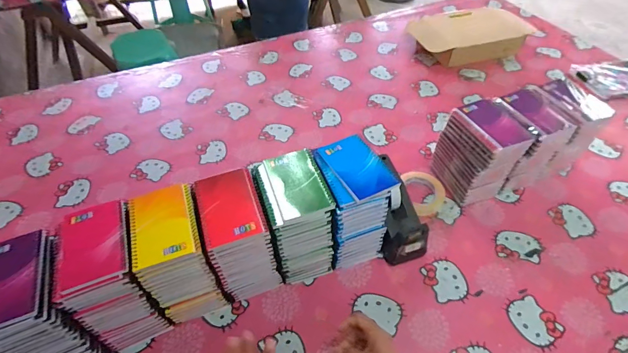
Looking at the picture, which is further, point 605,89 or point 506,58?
point 506,58

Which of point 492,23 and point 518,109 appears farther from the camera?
point 492,23

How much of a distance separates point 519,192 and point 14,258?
3.053ft

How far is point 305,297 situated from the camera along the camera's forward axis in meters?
0.64

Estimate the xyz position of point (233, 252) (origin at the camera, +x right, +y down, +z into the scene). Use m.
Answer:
(-0.115, 0.109, 0.506)

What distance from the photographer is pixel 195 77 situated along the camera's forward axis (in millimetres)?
1107

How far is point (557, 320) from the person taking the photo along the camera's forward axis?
1.978 feet

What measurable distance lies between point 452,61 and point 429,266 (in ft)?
2.28

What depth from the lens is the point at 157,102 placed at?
101.2 cm

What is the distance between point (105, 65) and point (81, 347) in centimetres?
240.4

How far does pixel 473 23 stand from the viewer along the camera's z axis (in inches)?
44.32

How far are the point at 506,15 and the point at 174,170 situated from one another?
1.14 m

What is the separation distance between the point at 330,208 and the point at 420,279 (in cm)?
24.8

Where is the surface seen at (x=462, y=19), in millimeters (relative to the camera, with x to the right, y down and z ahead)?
(484, -513, 1153)

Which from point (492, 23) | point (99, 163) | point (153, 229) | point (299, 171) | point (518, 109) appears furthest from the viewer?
point (492, 23)

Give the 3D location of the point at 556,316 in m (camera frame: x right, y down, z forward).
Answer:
(0.417, 0.241, 0.607)

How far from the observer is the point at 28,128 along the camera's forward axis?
3.213 feet

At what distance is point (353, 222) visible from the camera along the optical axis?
578 mm

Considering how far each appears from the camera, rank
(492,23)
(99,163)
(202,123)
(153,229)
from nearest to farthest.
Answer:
(153,229), (99,163), (202,123), (492,23)

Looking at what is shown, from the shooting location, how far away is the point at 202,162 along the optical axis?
2.846 ft

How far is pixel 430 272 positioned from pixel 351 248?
163 millimetres

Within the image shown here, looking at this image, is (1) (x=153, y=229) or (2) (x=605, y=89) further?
(2) (x=605, y=89)

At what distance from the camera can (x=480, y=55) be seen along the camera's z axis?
1085mm
